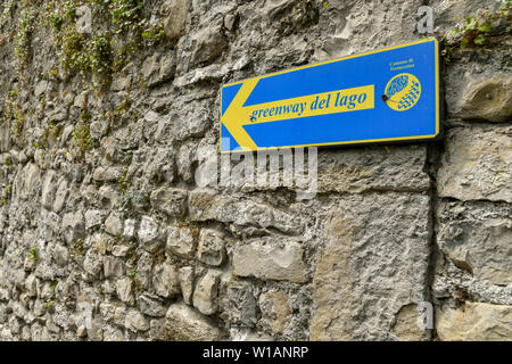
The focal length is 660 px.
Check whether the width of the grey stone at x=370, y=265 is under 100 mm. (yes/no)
no

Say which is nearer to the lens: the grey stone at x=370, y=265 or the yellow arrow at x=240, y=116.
the grey stone

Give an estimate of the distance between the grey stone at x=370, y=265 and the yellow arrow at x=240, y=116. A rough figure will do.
approx. 28 in

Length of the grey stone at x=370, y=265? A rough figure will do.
approx. 19 in

